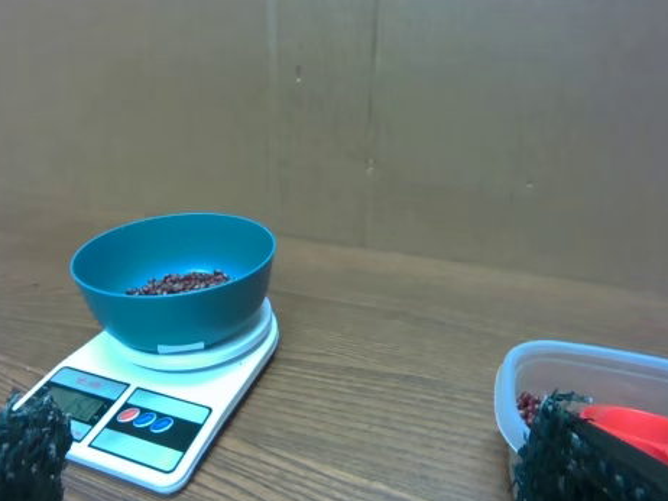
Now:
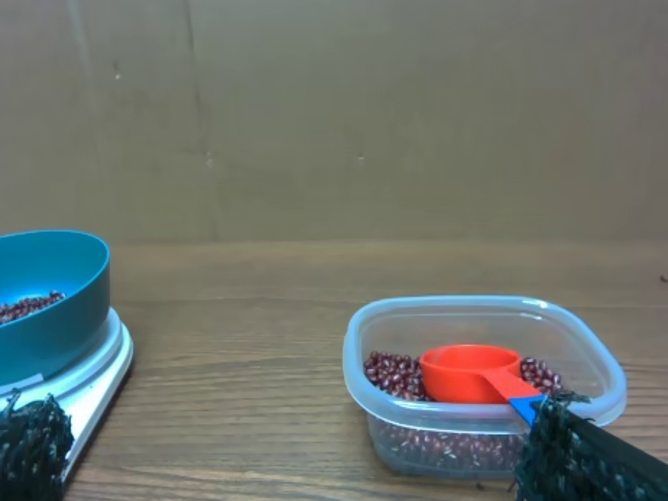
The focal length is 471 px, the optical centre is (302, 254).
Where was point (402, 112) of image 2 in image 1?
[588, 141]
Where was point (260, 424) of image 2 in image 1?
[392, 438]
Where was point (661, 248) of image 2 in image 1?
out of view
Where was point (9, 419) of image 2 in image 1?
on the gripper
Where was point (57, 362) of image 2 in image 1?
[216, 335]
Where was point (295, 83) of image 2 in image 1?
[472, 100]
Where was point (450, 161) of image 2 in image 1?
[637, 201]
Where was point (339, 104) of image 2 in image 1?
[516, 127]
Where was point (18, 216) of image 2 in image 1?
[190, 196]
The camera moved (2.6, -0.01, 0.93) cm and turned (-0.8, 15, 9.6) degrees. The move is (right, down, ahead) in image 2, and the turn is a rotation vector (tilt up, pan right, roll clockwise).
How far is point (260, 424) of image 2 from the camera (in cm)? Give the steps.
Same point in image 1: (392, 438)
Lens distortion: small
Corrected for the turn = (392, 438) rotated by (0.8, -15, -9.6) degrees = (296, 419)
Shift in x = 296 - 260 = 36 px
Pixels from centre = 296 - 302 = -6 px
Depth = (focal length * move right - pixels from centre * move ahead) / shift = (471 * 2.6 - (-6) * 0.93) / 36 = (1224.6 - (-5.58)) / 36 = 1230.18 / 36 = 34.2 cm
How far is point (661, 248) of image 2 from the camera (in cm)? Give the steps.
Same point in image 1: out of view, so can't triangulate
Estimated depth ~ 56.9 cm
